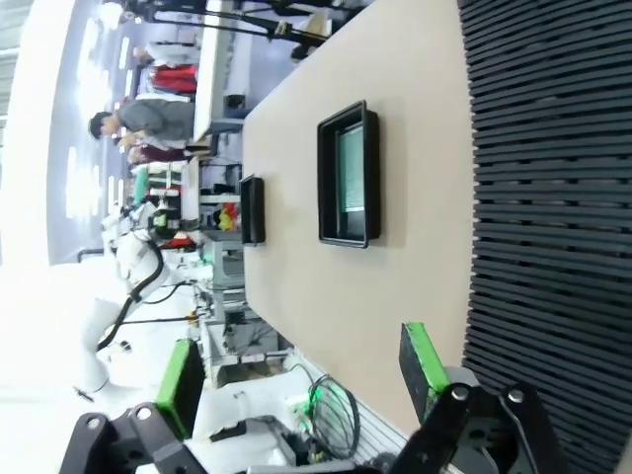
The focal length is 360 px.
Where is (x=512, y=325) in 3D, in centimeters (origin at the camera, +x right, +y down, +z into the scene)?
(15.9, 6.6, 26.1)

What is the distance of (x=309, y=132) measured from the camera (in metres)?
0.644

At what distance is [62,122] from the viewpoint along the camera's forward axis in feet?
12.394

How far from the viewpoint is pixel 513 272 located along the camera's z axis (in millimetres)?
262

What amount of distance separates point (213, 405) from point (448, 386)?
917 mm

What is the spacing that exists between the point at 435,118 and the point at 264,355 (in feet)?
10.817

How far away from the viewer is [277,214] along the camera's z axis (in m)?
0.816

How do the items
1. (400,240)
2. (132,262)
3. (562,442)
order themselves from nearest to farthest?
(562,442)
(400,240)
(132,262)

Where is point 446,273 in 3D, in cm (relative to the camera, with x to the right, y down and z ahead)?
(13.4, 2.8, 35.7)

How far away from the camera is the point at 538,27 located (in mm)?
209

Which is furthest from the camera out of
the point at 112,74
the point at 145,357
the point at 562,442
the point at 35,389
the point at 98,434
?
the point at 112,74

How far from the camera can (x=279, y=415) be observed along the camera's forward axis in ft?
3.288

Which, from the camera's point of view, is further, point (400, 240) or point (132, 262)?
point (132, 262)

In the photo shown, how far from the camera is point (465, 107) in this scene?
31.7cm

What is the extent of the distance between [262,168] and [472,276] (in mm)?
713

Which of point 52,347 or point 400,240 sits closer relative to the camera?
point 400,240

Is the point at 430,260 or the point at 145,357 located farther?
the point at 145,357

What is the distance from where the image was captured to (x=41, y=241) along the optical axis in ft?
10.983

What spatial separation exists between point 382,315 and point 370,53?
1.200ft

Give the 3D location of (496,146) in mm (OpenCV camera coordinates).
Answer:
(151, -85, 271)

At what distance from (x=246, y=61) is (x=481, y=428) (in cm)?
527.6

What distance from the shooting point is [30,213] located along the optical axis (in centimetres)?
324.3

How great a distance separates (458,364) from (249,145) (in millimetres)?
876
